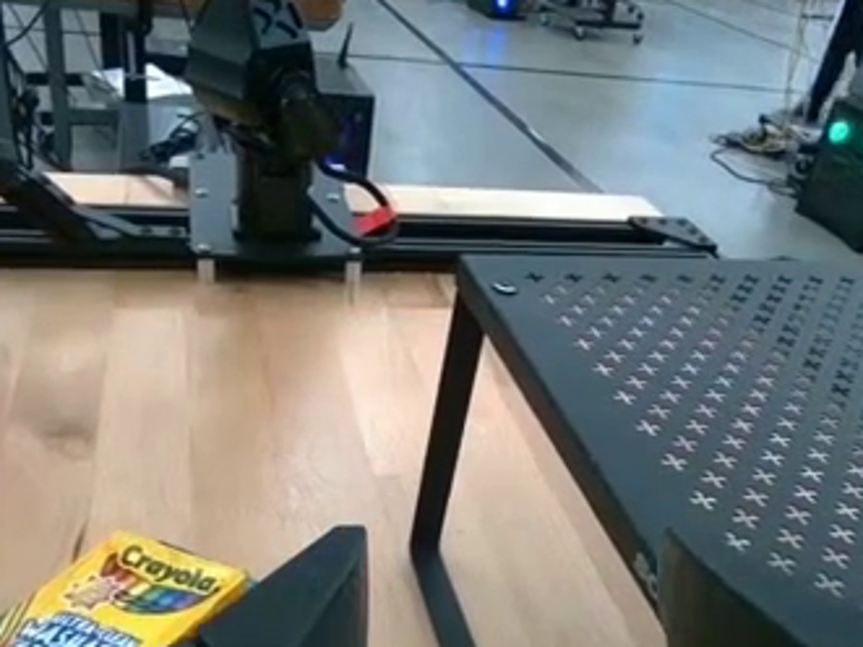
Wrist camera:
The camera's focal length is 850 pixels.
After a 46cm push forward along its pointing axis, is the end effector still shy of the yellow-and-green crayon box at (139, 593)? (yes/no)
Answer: no
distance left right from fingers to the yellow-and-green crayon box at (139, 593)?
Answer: 12.9cm to the left or so.
